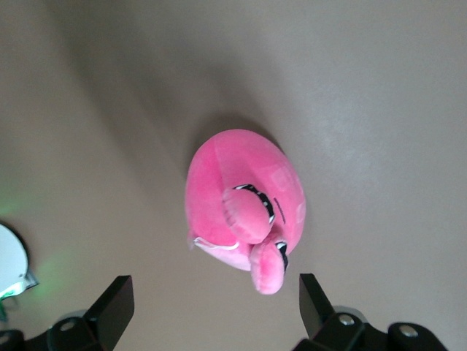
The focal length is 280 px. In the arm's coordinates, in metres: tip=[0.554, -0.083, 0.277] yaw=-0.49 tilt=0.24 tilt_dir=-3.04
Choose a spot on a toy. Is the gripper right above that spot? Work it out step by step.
Toy: at (245, 205)
Where the gripper would land: (241, 222)
Gap right in the picture ~ 0.002 m
Gap up in the picture ~ 0.013 m
Picture right, in the arm's axes = (cos(yaw), sin(yaw)) = (cos(-0.49), sin(-0.49)) = (0.882, -0.471)
Picture up, in the arm's axes = (-sin(yaw), cos(yaw)) = (0.471, 0.882)
Move = gap right * picture right + gap up * picture up = 0.002 * (0.882, -0.471) + 0.013 * (0.471, 0.882) = (0.008, 0.011) m
New position = tip + move = (0.554, -0.083) + (0.008, 0.011) = (0.562, -0.072) m
Length of the move = sqrt(0.008**2 + 0.011**2) = 0.014 m
Lined up (within 0.02 m)? 0.014 < 0.02, so yes
